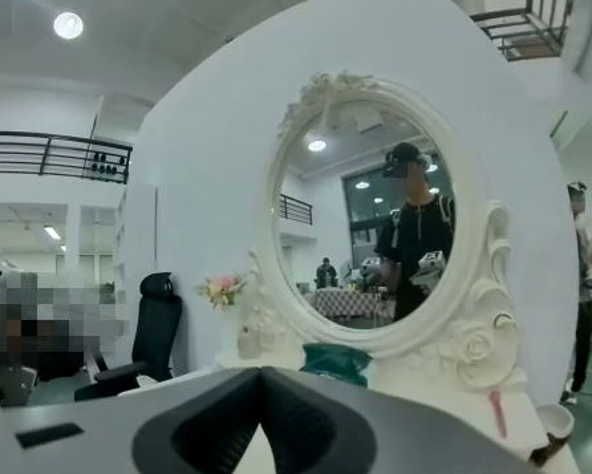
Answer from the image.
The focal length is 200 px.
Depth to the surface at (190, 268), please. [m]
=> 0.920 meters
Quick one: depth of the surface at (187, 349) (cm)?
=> 91.3 centimeters
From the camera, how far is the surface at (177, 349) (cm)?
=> 98.6 centimeters
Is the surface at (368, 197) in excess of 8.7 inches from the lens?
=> Yep
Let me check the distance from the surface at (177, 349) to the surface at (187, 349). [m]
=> 0.163 meters
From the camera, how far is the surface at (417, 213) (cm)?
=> 41.1 centimeters
